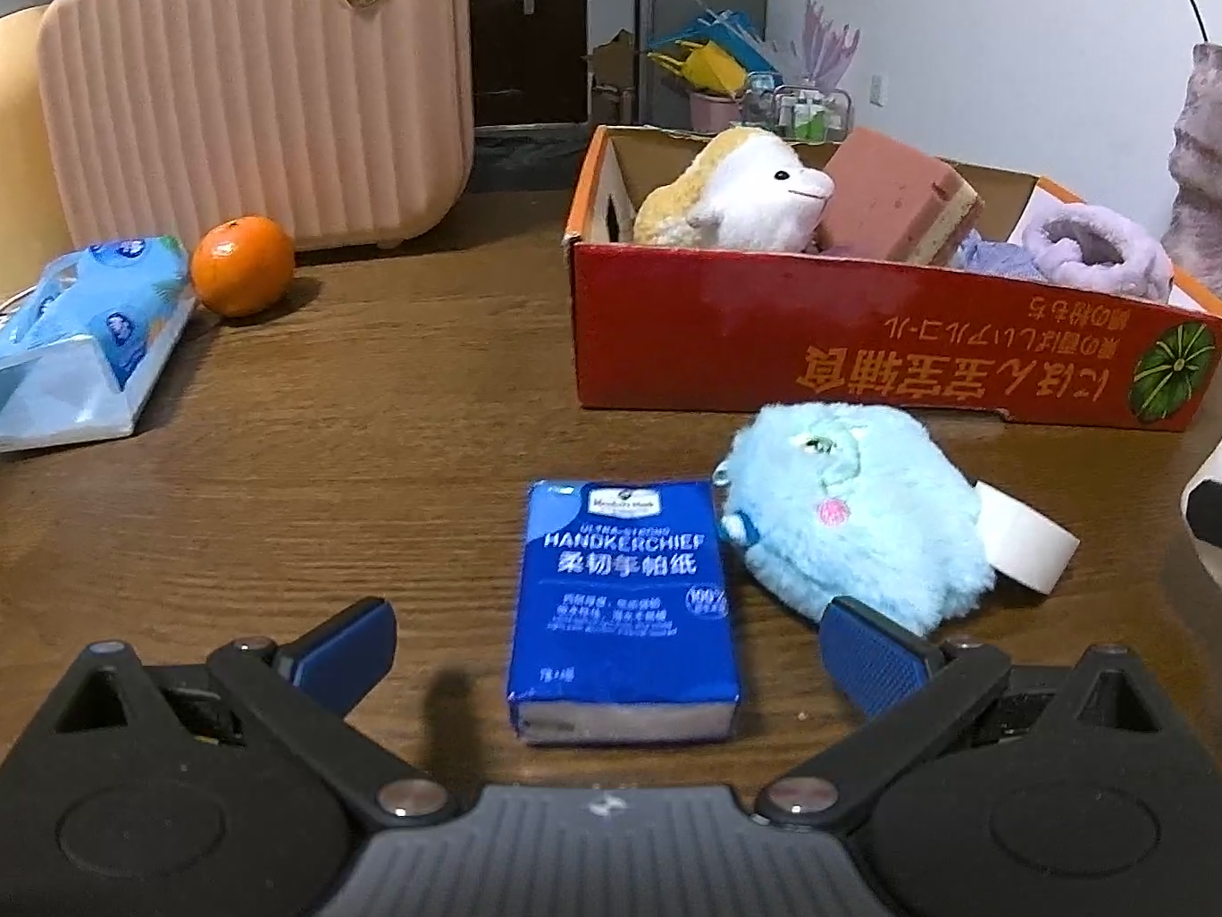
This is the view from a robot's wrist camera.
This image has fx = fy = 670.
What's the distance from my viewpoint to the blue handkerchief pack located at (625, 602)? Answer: 159 millimeters.
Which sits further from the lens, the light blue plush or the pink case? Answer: The pink case.
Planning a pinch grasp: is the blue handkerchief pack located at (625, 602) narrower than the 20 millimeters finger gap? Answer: No.
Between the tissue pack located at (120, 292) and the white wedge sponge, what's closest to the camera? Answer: The white wedge sponge.
